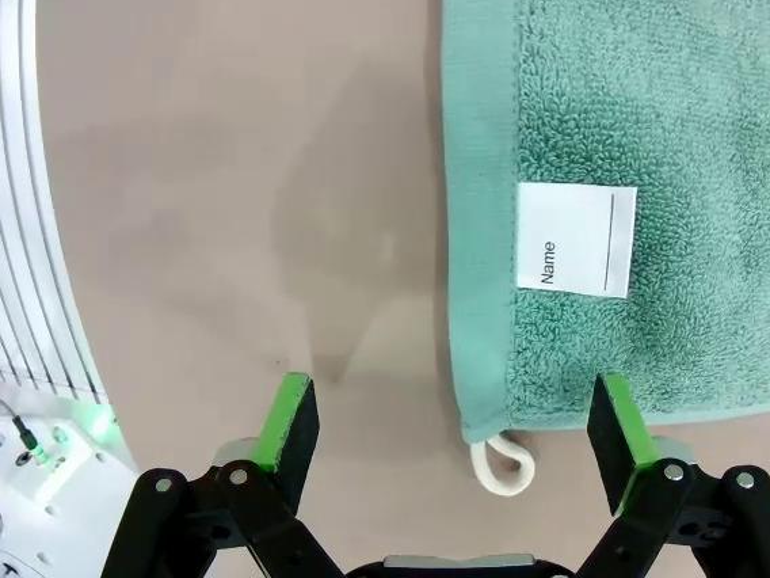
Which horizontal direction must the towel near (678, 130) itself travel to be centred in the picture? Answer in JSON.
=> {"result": "left"}
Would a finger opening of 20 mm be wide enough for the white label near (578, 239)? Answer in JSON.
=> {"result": false}
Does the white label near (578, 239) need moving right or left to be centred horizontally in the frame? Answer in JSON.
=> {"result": "left"}
